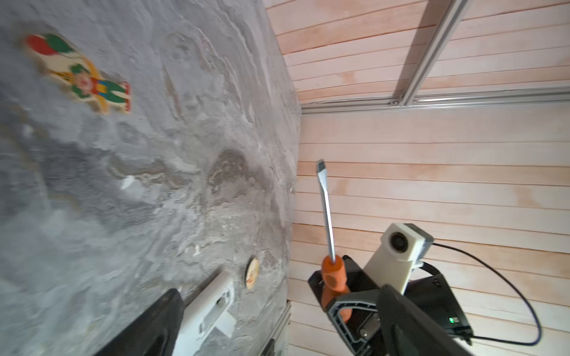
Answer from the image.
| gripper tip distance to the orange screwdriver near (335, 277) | 0.100 meters |
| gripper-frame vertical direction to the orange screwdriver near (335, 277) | down |
